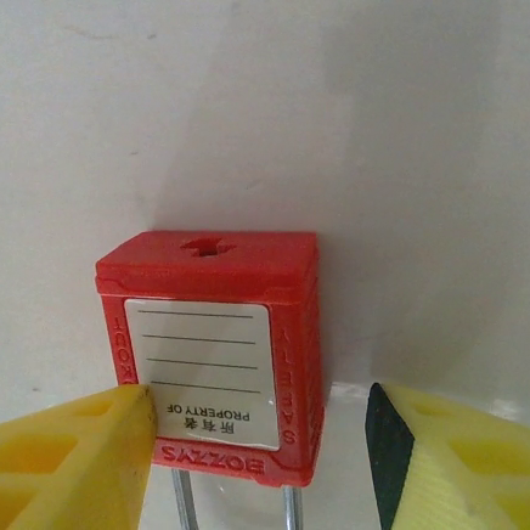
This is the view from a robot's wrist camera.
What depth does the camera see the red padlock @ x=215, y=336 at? 3.3 inches
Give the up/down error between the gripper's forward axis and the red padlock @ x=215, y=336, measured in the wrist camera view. up: 0.8 inches
